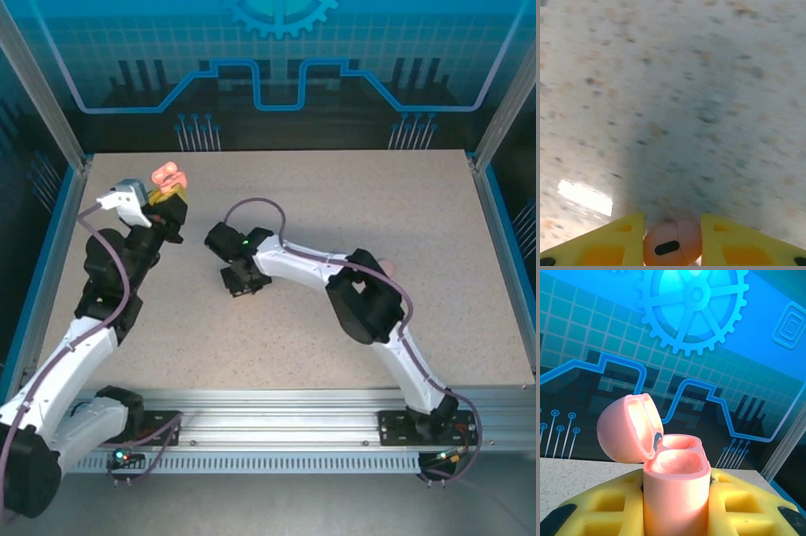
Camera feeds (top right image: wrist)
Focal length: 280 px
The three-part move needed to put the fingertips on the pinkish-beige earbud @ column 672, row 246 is 0.0 inches to the left, 0.0 inches down and 0.3 inches back.
